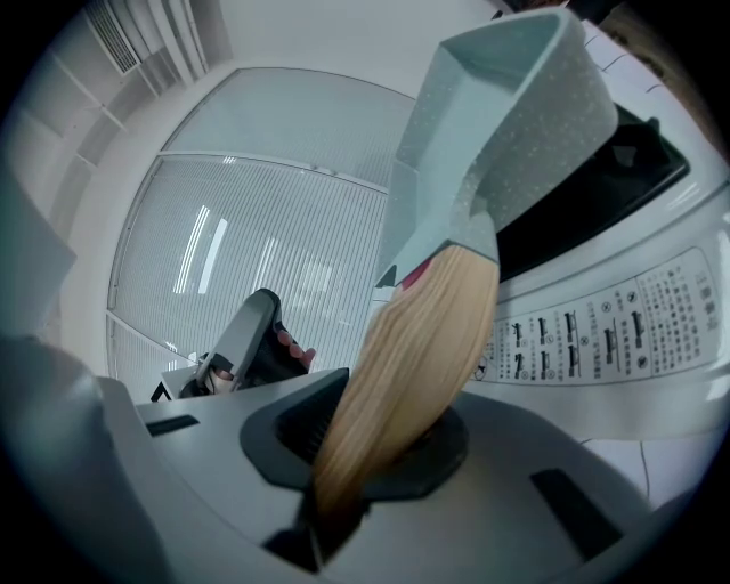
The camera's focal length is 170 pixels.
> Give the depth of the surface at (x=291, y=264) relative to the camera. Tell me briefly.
730 mm.
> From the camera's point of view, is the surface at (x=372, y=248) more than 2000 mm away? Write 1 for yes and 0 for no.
0
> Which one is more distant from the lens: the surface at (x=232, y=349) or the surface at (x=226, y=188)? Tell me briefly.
The surface at (x=226, y=188) is farther.
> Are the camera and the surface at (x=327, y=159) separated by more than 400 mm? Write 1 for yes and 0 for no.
1
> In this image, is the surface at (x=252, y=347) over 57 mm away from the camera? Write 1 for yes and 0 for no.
1
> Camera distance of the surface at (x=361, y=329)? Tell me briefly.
780 mm, roughly.
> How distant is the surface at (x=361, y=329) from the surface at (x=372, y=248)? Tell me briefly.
Approximately 382 mm.
